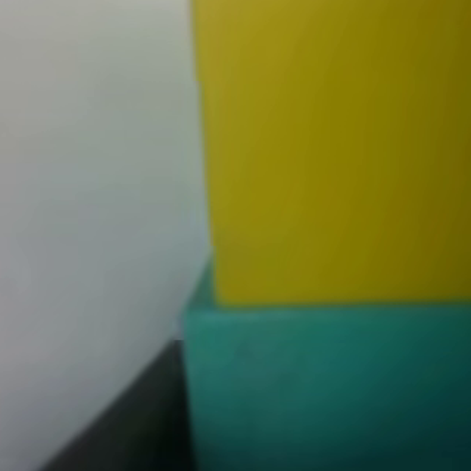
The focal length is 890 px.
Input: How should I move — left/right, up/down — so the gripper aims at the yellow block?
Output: 0 inches to the right; 2 inches up
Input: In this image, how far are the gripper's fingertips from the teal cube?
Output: 1 inch
